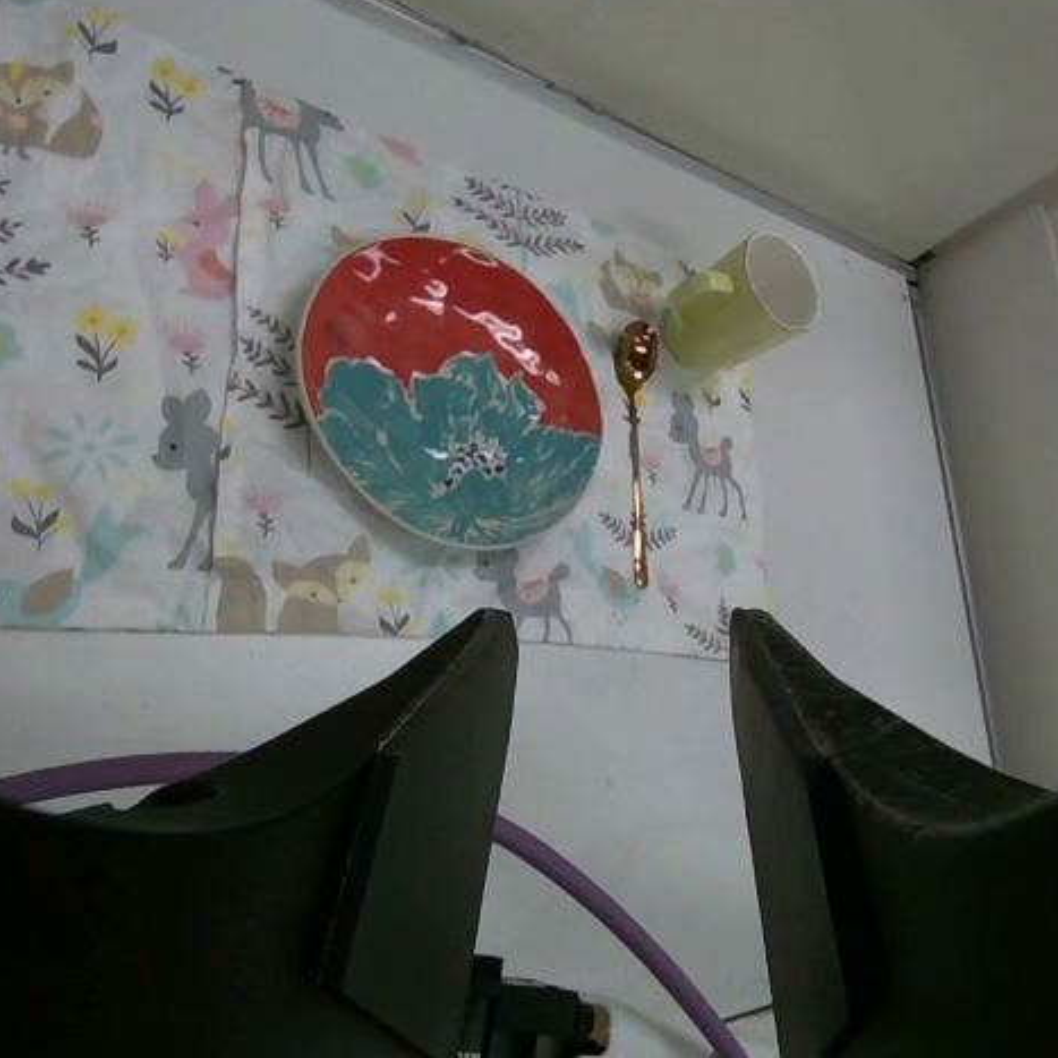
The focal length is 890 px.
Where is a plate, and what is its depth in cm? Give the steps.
Location: (447, 384)
Edges: (340, 259), (557, 520)
Span in the image = √((557 − 340)² + (520 − 259)²) = 339 px
True span ≈ 21.1 cm
Distance = focal length × true span / span in the image = 890 × 21.1 / 339 = 55.4 cm
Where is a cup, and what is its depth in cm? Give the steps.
Location: (753, 300)
Edges: (664, 340), (808, 268)
Span in the image = √((808 − 664)² + (340 − 268)²) = 161 px
True span ≈ 12.7 cm
Distance = focal length × true span / span in the image = 890 × 12.7 / 161 = 70.2 cm
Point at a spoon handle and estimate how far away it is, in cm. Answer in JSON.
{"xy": [637, 501], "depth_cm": 66.9}
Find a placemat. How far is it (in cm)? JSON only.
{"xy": [125, 470], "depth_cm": 45.2}
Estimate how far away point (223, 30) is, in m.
0.554
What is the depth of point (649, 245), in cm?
75.4
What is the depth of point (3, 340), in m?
0.433
